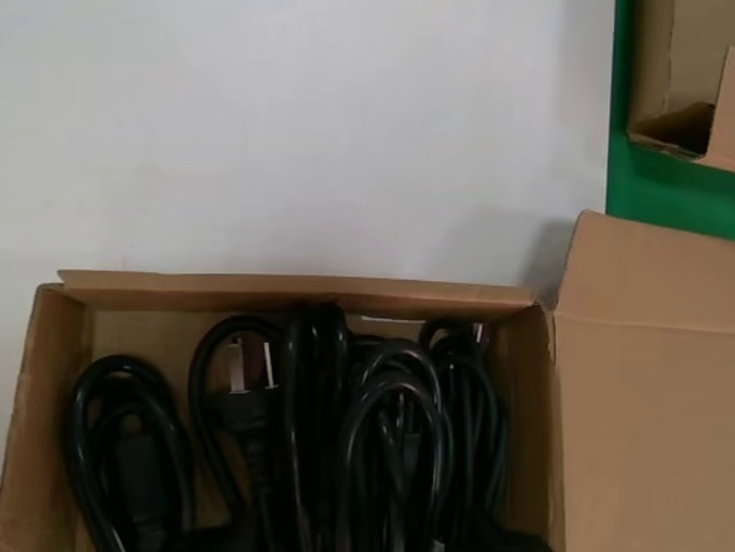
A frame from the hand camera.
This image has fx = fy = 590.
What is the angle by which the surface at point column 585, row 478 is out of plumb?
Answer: 71 deg
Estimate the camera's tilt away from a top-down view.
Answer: 16 deg
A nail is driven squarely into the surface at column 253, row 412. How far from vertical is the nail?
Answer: 8 deg
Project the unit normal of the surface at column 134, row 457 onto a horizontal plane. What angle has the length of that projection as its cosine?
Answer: 88 deg
